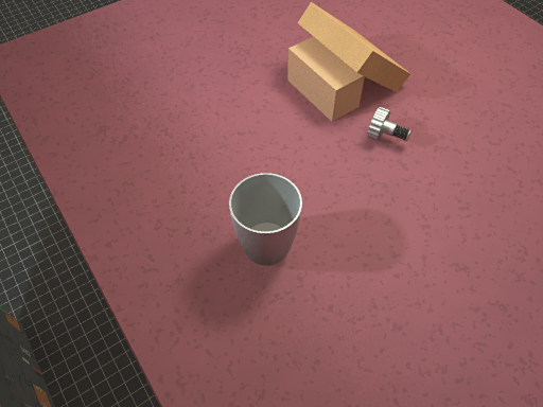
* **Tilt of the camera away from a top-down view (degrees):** 34
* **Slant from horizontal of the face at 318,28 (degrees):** 48
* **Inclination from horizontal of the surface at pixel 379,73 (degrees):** 90
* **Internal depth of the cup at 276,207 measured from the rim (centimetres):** 9.1
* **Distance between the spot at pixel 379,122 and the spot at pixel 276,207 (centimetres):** 20.7
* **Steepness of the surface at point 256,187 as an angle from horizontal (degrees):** 87
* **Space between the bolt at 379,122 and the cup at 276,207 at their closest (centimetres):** 19.0
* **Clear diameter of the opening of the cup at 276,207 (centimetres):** 7.8
